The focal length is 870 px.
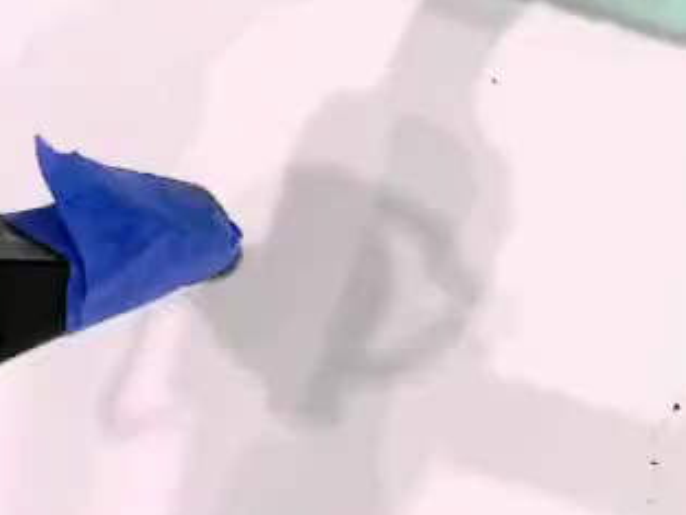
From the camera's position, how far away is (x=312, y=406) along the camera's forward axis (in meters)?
0.17

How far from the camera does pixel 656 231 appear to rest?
142mm

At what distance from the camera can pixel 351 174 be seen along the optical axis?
167 millimetres

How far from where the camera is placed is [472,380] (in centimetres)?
15.7

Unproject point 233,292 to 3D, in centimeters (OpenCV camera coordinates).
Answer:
(-2.3, 0.7, 17.9)

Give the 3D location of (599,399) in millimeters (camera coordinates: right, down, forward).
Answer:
(42, 24, 147)

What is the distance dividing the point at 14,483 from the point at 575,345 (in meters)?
0.14

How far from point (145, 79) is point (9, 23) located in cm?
4.3

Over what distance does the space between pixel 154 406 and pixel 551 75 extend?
0.11m

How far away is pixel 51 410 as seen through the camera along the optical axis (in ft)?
0.66

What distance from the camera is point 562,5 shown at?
0.488ft

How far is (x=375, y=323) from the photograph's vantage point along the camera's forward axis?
166 millimetres

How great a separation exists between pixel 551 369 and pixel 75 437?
11.2 cm

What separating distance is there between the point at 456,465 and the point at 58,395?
98 millimetres

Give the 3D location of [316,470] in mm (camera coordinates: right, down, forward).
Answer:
(-5, 43, 172)

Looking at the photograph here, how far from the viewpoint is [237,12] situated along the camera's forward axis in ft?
0.58

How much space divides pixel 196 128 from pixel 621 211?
86mm

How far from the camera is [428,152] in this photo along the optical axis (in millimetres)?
161
